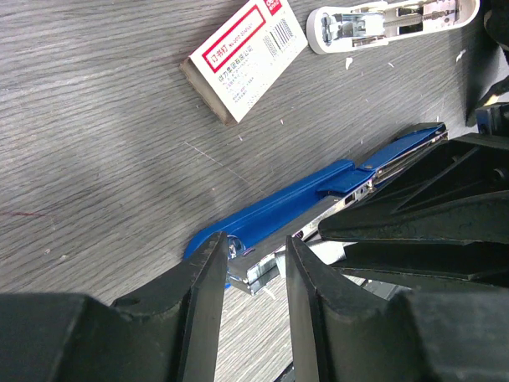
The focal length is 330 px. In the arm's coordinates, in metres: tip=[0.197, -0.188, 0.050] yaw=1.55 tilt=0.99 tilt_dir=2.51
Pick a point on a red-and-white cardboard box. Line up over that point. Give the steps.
Red-and-white cardboard box: at (234, 67)
Where the gripper would land: (206, 225)
Offset right in the image: about 0.003 m
Offset up in the image: about 0.080 m
Image right, in the arm's axes = (cos(yaw), sin(yaw)) = (cos(1.55), sin(1.55)) = (0.021, 1.000)
Image up, in the arm's axes = (-sin(yaw), cos(yaw)) = (-1.000, 0.021)
Move = offset right * image right + offset up * image up = 0.003 * (0.021, 1.000) + 0.080 * (-1.000, 0.021) = (-0.080, 0.005) m
New position = tip + move = (0.197, -0.188) + (-0.080, 0.005) = (0.117, -0.183) m
Length of the move = sqrt((-0.080)^2 + 0.005^2) = 0.080 m
Lined up before the move (within 0.02 m)? 0.080 >= 0.02, so no
